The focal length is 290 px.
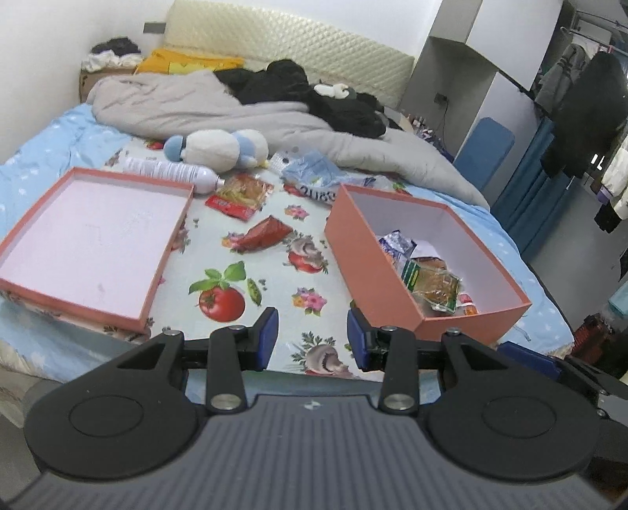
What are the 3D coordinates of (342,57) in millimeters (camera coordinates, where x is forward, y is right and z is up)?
(1775, 199, 1347)

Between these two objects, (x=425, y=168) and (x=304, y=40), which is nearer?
(x=425, y=168)

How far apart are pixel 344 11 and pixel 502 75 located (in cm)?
123.0

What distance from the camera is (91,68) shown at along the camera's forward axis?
3.869 feet

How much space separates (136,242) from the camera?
440mm

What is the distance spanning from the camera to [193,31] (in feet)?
4.84

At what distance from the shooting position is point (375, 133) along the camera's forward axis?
1077 millimetres

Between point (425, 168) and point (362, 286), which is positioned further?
point (425, 168)

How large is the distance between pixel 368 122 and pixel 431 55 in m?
1.46

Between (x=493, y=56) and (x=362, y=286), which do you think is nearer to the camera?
(x=362, y=286)

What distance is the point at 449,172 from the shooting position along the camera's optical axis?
1.08 m

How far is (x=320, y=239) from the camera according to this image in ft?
2.03

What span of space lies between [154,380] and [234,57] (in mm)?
2136

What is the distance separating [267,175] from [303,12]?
1.69 meters

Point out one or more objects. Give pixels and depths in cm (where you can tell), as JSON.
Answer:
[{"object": "grey duvet", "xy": [204, 106]}, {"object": "plush toy", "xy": [219, 149], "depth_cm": 60.4}, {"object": "bed", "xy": [251, 282], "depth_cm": 46.4}, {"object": "red packet", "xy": [267, 233], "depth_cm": 53.0}, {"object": "yellow-red packet", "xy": [241, 194], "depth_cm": 64.8}, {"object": "orange box", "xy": [376, 259], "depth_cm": 43.9}]

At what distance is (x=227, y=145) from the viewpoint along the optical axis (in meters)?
0.62

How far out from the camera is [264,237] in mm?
527

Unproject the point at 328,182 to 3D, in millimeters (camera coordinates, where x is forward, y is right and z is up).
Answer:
(754, 36, 170)
